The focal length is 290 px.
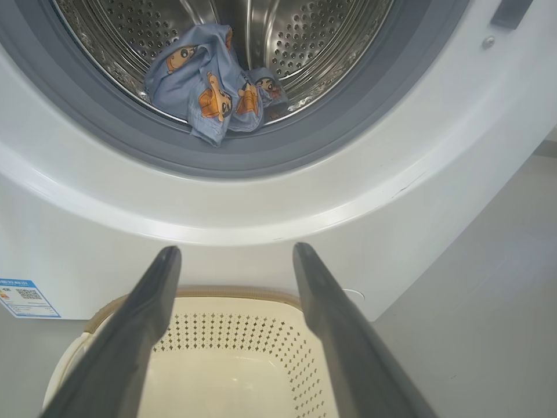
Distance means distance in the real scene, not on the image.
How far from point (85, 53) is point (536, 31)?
0.323 m

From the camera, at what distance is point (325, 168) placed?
0.843 ft

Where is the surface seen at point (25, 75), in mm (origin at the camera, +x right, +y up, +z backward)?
(-167, 89, -162)

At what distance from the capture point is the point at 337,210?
285 mm

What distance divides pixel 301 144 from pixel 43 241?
0.260 metres

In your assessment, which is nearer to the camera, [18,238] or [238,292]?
[18,238]

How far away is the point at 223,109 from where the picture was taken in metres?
0.251

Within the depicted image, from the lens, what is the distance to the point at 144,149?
217 millimetres

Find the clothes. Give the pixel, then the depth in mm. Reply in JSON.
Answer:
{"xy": [213, 93], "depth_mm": 249}

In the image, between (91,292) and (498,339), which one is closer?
(91,292)

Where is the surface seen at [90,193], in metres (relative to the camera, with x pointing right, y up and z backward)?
(-0.166, 0.014, -0.231)

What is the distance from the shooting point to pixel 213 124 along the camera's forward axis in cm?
24.8

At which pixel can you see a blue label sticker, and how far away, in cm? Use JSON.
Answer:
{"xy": [20, 296], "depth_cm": 30.4}

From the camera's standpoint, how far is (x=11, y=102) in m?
0.171

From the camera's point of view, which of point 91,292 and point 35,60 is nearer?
point 35,60

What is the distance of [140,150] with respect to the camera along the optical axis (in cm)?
21.7

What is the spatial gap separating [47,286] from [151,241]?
0.156 m

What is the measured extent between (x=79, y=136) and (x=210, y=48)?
14.0 centimetres

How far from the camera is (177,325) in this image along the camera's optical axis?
342 millimetres
